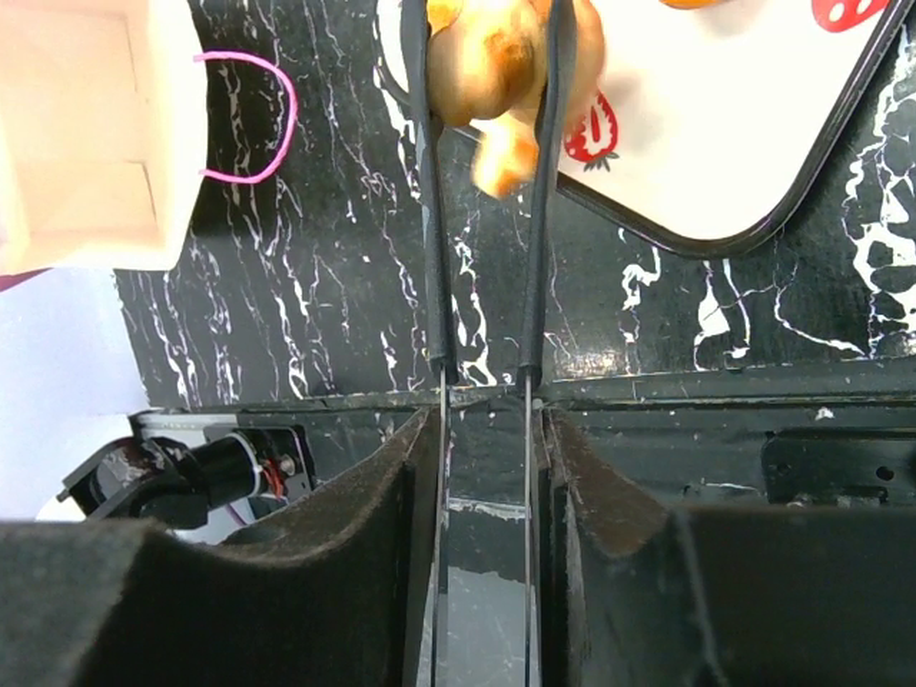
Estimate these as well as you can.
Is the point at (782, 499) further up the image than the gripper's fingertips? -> No.
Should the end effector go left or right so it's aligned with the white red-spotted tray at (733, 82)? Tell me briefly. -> Right, no doubt.
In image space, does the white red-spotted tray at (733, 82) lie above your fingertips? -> Yes.
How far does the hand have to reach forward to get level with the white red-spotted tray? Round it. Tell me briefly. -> 6 inches ahead.
